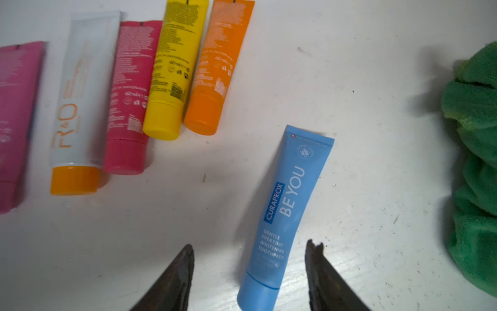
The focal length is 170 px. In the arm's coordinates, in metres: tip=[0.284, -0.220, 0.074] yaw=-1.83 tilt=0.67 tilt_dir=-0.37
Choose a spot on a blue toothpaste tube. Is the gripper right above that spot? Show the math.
Blue toothpaste tube: pixel (287, 210)
Where the gripper would land: (241, 227)
Gap right in the picture ≈ 0.037 m
Gap up in the picture ≈ 0.015 m
Picture right, in the arm's axes = (cos(yaw), sin(yaw)) = (cos(-1.83), sin(-1.83)) = (-0.256, -0.967)
Picture up, in the arm's axes = (-sin(yaw), cos(yaw)) = (0.967, -0.256)
Move = gap right × picture right + gap up × picture up = 0.037 × (-0.256, -0.967) + 0.015 × (0.967, -0.256) = (0.005, -0.040) m
Goal = tip + move = (0.284, -0.220) + (0.005, -0.040) = (0.289, -0.260) m
Distance to move = √(0.005² + (-0.040)²) = 0.040 m
Lined up (within 0.02 m)? 0.040 ≥ 0.02, so no
